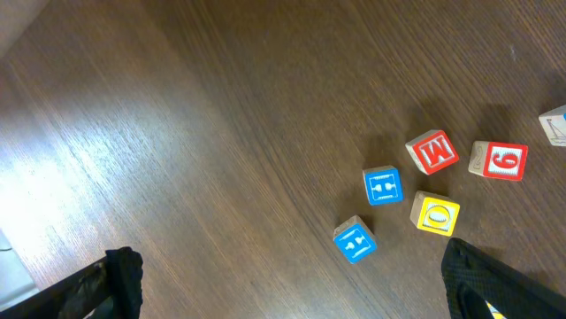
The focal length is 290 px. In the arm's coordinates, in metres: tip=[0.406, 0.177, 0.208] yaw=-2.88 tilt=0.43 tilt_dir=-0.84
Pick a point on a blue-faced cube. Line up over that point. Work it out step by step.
Blue-faced cube: pixel (382, 180)
Going straight down, the gripper lands at: (324, 177)
Offset right in the image: about 0.055 m
Offset up in the image: about 0.004 m
Image right, in the arm's axes = (cos(yaw), sin(yaw)) = (cos(-2.88), sin(-2.88)) = (-0.966, -0.259)
Image up, in the arm's axes = (-sin(yaw), cos(yaw)) = (0.259, -0.966)
Move = offset right * image right + offset up * image up = 0.055 * (-0.966, -0.259) + 0.004 * (0.259, -0.966) = (-0.052, -0.018) m
New position = tip + move = (0.406, 0.177) + (-0.052, -0.018) = (0.354, 0.159) m
Distance to move = sqrt((-0.052)^2 + (-0.018)^2) = 0.055 m
Lined up before the move (within 0.02 m)? 0.055 >= 0.02, so no
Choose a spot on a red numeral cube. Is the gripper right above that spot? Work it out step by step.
Red numeral cube: pixel (498, 159)
Going straight down, the gripper lands at: (324, 177)
Offset right in the image: about 0.148 m
Offset up in the image: about 0.024 m
Image right, in the arm's axes = (cos(yaw), sin(yaw)) = (cos(-2.88), sin(-2.88)) = (-0.966, -0.259)
Image up, in the arm's axes = (-sin(yaw), cos(yaw)) = (0.259, -0.966)
Move = offset right * image right + offset up * image up = 0.148 * (-0.966, -0.259) + 0.024 * (0.259, -0.966) = (-0.137, -0.062) m
New position = tip + move = (0.406, 0.177) + (-0.137, -0.062) = (0.269, 0.115) m
Distance to move = sqrt((-0.137)^2 + (-0.062)^2) = 0.150 m
Lined up (within 0.02 m)? 0.150 >= 0.02, so no
